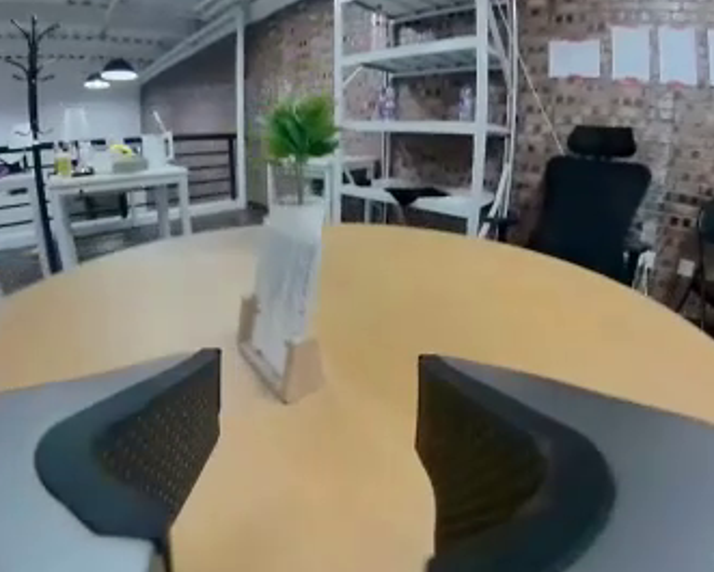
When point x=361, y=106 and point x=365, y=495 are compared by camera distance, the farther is point x=361, y=106.
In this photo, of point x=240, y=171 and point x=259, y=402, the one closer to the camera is point x=259, y=402.
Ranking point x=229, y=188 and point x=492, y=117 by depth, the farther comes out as point x=229, y=188.
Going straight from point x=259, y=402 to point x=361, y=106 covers 2.89 metres.
